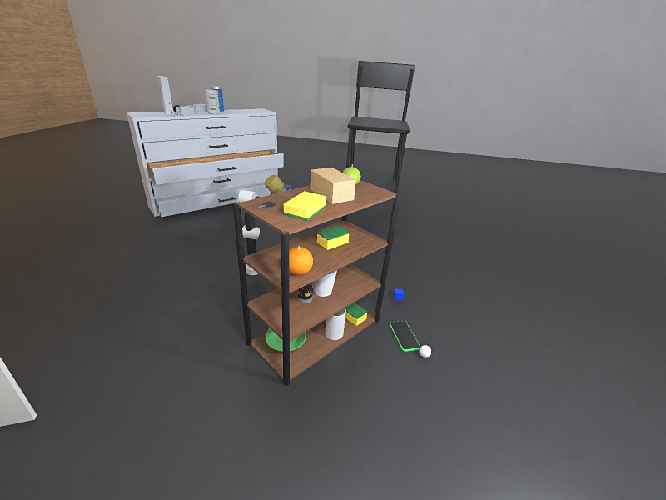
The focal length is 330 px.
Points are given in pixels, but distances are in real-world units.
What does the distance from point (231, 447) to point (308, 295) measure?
1.479ft

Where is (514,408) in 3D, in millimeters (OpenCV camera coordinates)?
(539, 470, 980)

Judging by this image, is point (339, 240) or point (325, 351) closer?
point (339, 240)

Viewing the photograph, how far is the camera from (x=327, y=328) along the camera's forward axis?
115.0cm

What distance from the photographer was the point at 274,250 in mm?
1006

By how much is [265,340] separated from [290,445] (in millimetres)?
341

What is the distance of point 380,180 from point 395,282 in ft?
4.775

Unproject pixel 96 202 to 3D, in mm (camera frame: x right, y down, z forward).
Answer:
(-1451, -288, 2028)

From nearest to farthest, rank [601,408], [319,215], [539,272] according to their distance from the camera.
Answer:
1. [319,215]
2. [601,408]
3. [539,272]

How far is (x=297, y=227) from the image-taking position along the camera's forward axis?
0.773 meters

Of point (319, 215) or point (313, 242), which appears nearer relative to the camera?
point (319, 215)

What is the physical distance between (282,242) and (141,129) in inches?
55.19

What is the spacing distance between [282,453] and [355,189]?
0.750 meters

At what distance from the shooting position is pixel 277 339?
3.740 ft

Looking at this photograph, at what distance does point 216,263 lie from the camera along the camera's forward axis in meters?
1.539

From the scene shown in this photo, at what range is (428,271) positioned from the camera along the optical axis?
62.97 inches

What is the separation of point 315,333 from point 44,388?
2.628 feet

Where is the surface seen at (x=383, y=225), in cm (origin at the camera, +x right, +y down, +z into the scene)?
(30.6, -14.9, 201.2)

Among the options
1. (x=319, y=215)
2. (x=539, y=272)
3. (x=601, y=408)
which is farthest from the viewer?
(x=539, y=272)

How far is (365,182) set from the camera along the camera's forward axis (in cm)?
108.5

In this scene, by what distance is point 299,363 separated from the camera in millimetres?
1062

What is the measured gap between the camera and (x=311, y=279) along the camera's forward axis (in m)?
0.887
